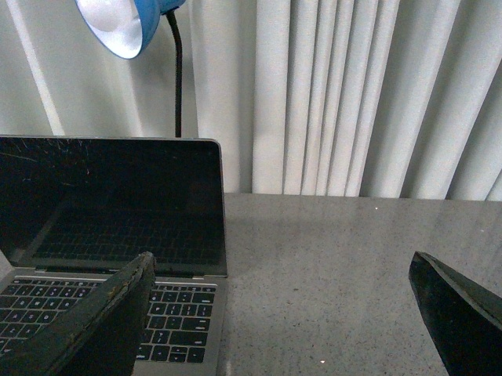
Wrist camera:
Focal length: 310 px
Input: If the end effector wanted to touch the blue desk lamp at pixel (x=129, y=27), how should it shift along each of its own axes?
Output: left 0.153 m, up 0.054 m and forward 0.336 m
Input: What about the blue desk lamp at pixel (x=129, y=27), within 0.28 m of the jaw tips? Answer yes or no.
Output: no
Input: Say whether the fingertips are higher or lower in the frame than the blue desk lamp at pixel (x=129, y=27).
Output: lower
